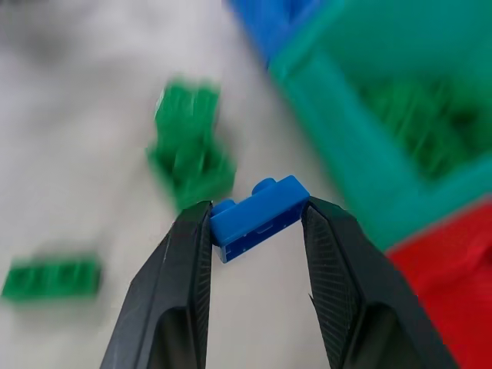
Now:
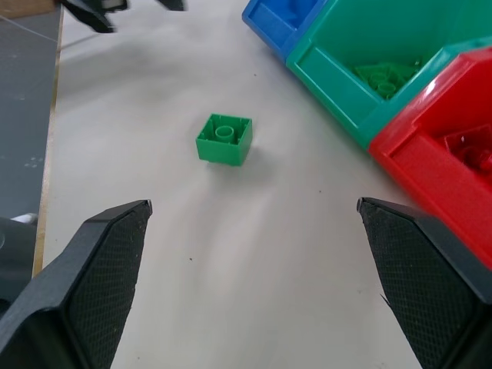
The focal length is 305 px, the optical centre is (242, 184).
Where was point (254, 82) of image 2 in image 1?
[224, 85]
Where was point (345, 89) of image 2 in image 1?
[357, 141]
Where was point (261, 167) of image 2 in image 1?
hidden
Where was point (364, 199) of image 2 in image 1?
on the gripper
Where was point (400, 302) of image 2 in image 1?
on the gripper
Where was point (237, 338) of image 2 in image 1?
out of view
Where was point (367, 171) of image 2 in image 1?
hidden
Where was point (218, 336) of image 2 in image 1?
out of view
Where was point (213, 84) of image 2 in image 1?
[167, 81]
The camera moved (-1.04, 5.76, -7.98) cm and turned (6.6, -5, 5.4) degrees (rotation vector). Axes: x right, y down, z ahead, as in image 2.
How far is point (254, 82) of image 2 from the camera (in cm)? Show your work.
Same point in image 1: (224, 85)
Lens distortion: small
Without the rotation = (224, 85) rotated by (-6.6, 5, -5.4) degrees = (243, 124)
Disparity in y = 124 - 82 = 42 px
Pixels from centre = 124 - 184 = -60 px
Depth = (focal length · move down - pixels from centre · move ahead) / disparity = (305 · 5.76 - (-60) · (-7.98)) / 42 = (1756.8 - 478.8) / 42 = 1278 / 42 = 30.4 cm
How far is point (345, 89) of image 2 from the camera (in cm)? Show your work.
Same point in image 1: (357, 141)
Lens distortion: small
Without the rotation = (357, 141) rotated by (-6.6, 5, -5.4) degrees = (384, 163)
Disparity in y = 163 - 89 = 74 px
Pixels from centre = 163 - 184 = -21 px
Depth = (focal length · move down - pixels from centre · move ahead) / disparity = (305 · 5.76 - (-21) · (-7.98)) / 74 = (1756.8 - 167.58) / 74 = 1589.22 / 74 = 21.5 cm
